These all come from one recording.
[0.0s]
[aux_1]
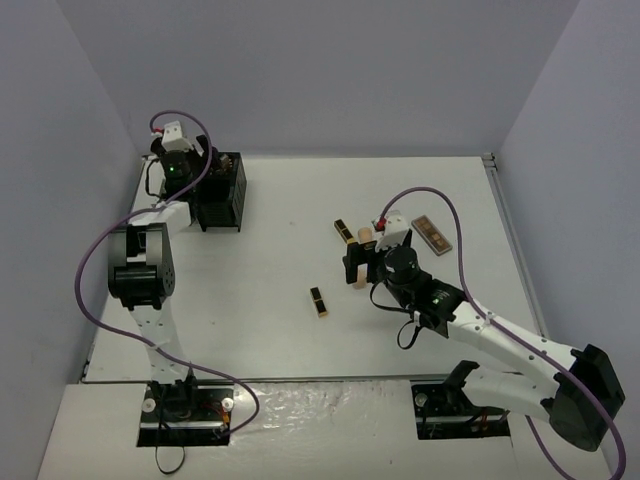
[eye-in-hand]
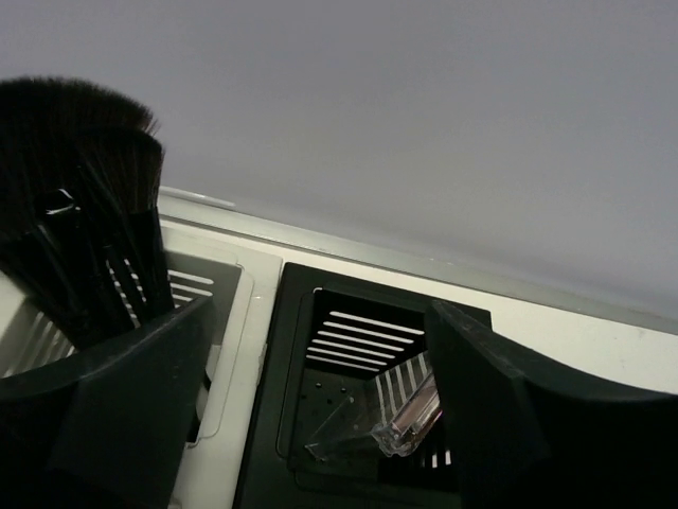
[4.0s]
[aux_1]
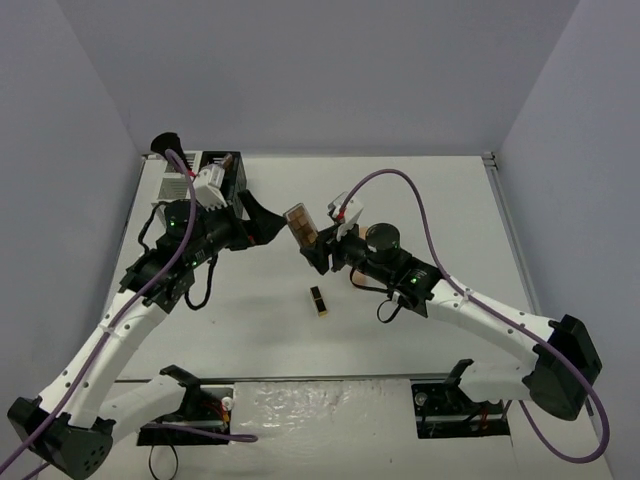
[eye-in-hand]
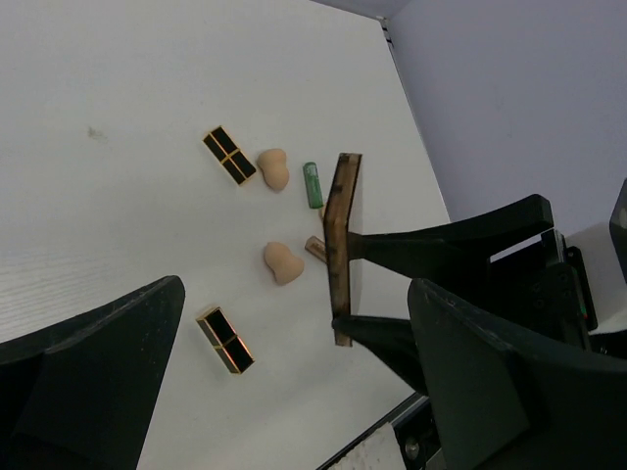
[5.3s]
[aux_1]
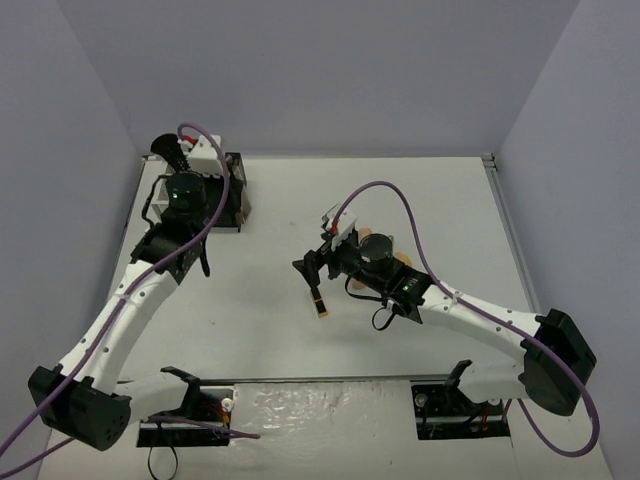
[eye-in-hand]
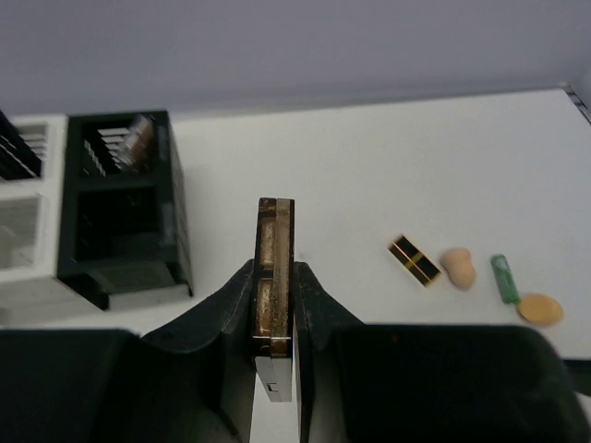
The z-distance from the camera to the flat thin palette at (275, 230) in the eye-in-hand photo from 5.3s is 123 millimetres.
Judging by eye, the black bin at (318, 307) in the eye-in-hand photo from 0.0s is 199 millimetres from the camera.
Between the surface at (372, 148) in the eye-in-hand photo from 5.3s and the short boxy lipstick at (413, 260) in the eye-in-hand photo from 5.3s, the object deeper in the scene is the surface at (372, 148) in the eye-in-hand photo from 5.3s.
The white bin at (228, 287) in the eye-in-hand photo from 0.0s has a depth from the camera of 195 millimetres.
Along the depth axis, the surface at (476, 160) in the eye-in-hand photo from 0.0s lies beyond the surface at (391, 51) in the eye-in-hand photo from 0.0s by 63 millimetres.
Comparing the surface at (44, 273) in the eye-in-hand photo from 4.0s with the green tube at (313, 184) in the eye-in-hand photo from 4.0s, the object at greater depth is the green tube at (313, 184) in the eye-in-hand photo from 4.0s.
